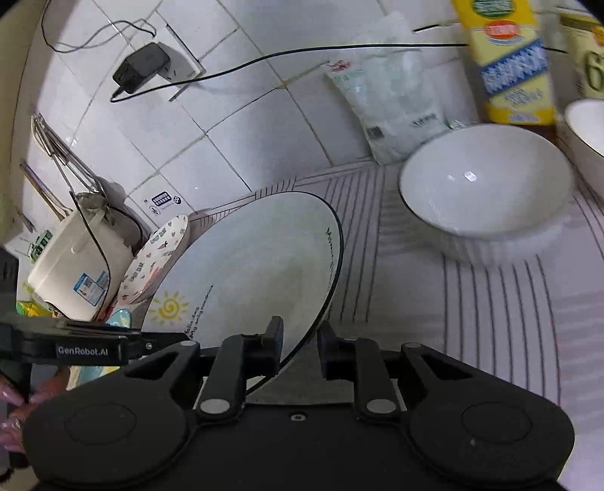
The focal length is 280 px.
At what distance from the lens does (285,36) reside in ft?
0.76

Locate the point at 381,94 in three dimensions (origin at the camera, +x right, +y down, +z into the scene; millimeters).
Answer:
(78, -157, 220)

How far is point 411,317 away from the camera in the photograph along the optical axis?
0.538 ft

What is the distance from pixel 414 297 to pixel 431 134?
16.5 centimetres

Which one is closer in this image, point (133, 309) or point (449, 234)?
point (449, 234)

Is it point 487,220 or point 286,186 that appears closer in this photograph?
point 487,220

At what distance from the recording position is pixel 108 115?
36.1 centimetres

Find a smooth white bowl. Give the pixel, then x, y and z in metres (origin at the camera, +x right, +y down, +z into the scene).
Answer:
(487, 185), at (0.143, -0.058, 0.170)

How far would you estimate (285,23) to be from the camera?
0.22 m

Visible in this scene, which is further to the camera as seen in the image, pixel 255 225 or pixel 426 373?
pixel 255 225

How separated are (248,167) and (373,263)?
0.27 meters

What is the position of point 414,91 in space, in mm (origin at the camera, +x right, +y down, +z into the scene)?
(108, -157, 206)

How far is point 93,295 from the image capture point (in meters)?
0.48

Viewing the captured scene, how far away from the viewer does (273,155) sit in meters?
0.37

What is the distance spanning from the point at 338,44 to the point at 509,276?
0.27m

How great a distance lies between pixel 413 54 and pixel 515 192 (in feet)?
0.50

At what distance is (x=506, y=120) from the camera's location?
17.3cm

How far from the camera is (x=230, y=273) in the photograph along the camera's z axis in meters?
0.22
